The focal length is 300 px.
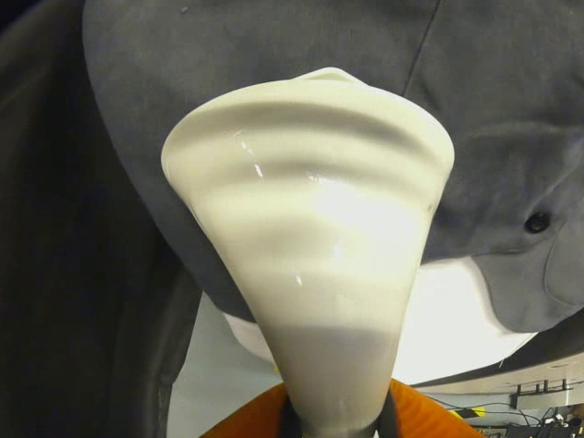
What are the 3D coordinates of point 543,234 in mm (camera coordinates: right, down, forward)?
(153, 4, 140)

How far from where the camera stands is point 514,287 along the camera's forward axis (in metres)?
0.18

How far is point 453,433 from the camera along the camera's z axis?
0.212 feet

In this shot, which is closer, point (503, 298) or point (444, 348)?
point (503, 298)

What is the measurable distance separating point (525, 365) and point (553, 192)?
1.184 feet

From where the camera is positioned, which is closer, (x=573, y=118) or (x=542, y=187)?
(x=573, y=118)

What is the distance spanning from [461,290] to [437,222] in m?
0.09

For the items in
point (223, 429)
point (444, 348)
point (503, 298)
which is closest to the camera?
point (223, 429)

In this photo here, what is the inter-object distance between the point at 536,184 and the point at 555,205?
2.6cm

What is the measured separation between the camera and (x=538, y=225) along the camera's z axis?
5.37 inches

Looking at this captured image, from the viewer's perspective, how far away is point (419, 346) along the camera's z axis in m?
0.25

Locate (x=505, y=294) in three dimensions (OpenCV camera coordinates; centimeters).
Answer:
(16.7, 6.3, 18.7)

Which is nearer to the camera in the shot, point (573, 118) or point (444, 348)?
point (573, 118)

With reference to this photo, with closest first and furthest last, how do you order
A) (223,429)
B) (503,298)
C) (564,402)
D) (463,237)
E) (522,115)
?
(223,429)
(522,115)
(463,237)
(503,298)
(564,402)

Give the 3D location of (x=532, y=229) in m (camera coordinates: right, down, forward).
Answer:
(0.142, 0.001, 0.140)

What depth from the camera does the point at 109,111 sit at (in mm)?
106

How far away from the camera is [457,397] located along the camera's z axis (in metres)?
0.92

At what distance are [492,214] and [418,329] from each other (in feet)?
0.49

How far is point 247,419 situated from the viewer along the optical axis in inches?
3.46

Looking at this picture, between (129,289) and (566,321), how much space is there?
3.573 feet

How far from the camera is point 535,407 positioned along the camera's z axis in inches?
27.81

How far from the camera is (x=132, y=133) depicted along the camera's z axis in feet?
0.38

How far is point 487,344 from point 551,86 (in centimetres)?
29.6
